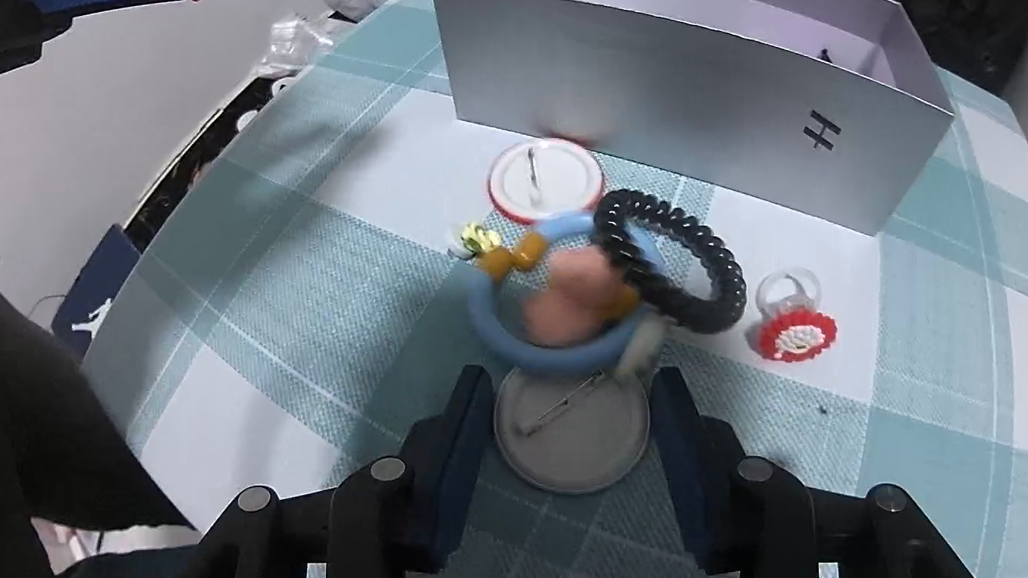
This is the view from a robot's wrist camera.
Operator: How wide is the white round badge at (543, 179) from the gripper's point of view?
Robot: 4.2 centimeters
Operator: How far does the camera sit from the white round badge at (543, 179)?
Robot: 16.8 centimeters
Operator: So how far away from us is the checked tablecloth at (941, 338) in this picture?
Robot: 13.0 centimeters
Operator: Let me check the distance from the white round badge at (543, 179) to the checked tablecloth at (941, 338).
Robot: 16.1 centimeters
